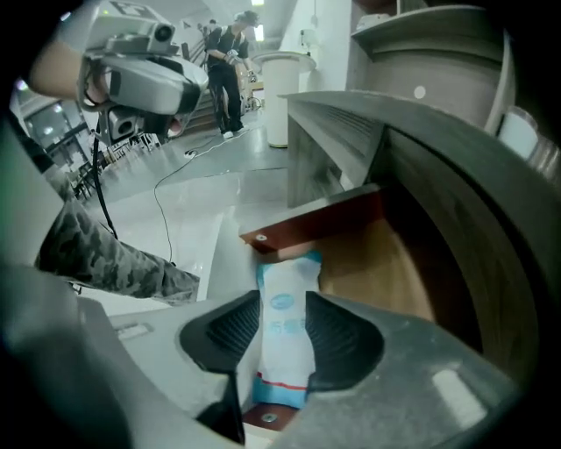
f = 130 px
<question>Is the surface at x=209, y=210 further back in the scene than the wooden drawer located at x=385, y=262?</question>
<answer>Yep</answer>
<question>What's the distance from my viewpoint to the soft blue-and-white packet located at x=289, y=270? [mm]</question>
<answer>It's roughly 134 mm from the lens.</answer>
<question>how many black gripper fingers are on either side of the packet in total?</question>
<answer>there are two black gripper fingers.</answer>
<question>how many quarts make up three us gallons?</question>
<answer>12 quarts</answer>
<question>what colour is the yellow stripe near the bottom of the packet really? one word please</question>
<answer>red</answer>
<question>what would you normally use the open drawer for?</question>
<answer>it's for storing things and keeping them tidy.</answer>
